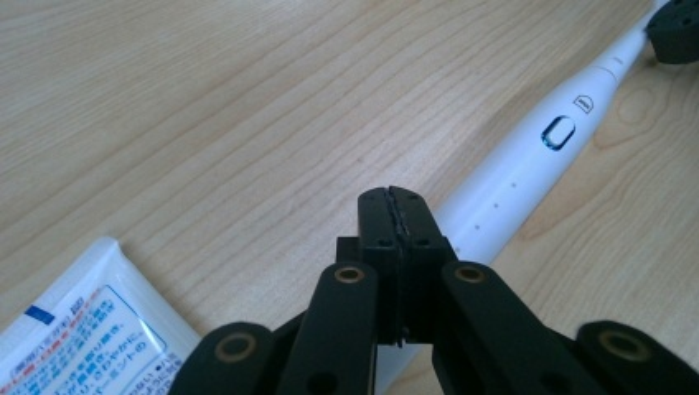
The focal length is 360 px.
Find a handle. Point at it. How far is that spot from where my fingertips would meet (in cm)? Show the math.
Where the fingertips would meet: pixel (381, 204), depth ≈ 11.2 cm
Handle: pixel (526, 155), depth ≈ 12.2 cm
Ahead = object depth − fingertip depth = 12.2 − 11.2 = 1.0 cm
Right of the fingertips ≈ 5.0 cm
Down from the fingertips ≈ -1.6 cm
Total distance = √(ahead² + right² + down²) = √(1.0² + 5.0² + (-1.6)²) = 5.3 cm
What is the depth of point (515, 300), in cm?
6.3
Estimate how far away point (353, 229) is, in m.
0.134
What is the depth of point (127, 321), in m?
0.102
